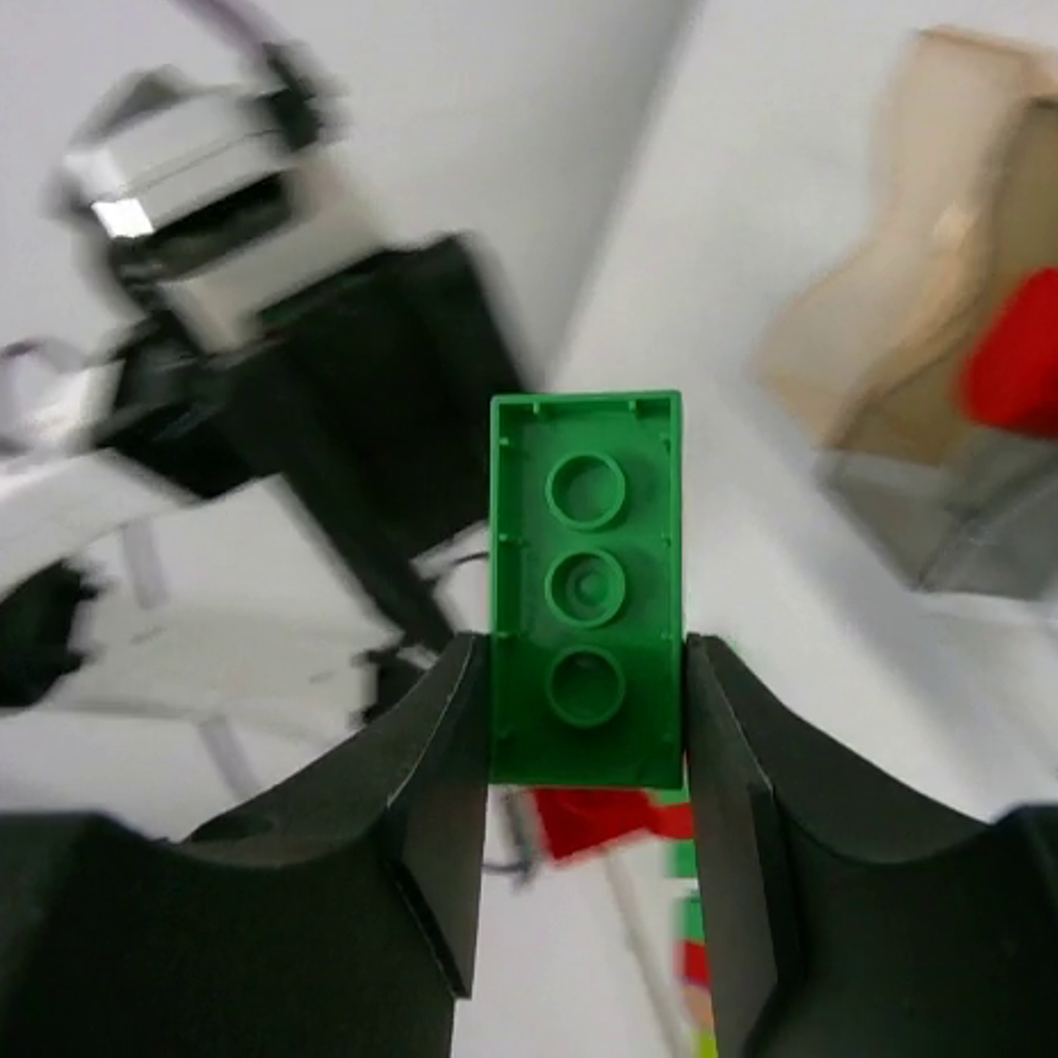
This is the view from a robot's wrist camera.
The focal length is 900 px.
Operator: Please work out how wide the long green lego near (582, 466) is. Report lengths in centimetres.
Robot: 3.0 centimeters
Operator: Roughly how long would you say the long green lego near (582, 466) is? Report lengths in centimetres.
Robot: 6.2 centimeters
